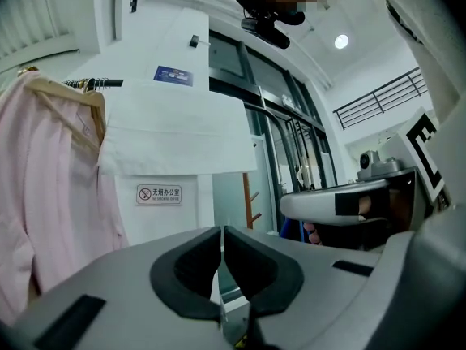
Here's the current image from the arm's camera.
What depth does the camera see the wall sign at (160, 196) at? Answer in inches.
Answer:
24.1
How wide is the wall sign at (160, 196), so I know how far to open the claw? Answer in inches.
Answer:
4.3
